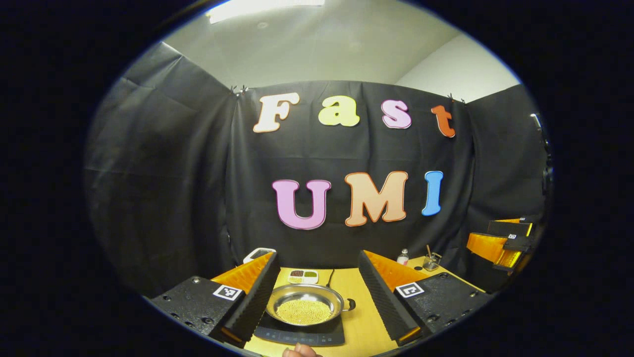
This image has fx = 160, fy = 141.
<question>Can you tell how far the point located at [402, 257] is from the camera (cm)?</question>
<answer>That's 62.0 cm.</answer>
<question>What distance is the point at [424, 250] from the camera at (cm)?</question>
<answer>About 75.2 cm from the camera.</answer>
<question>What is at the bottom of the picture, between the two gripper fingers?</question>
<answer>It is a round metal pan with small pale yellowish pieces in it.</answer>
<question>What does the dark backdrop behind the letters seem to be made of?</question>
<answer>Black fabric</answer>
<question>How far does the small divided dish located at [303, 276] sit from the point located at [402, 257] (cm)?</question>
<answer>52.0 cm or so.</answer>
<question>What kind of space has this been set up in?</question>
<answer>It looks like an indoor work area screened off with black cloth, with colourful letters hung on it.</answer>
<question>From where the camera stands, is the point at [302, 278] or the point at [224, 105] closer?</question>
<answer>The point at [302, 278], by the look of it.</answer>
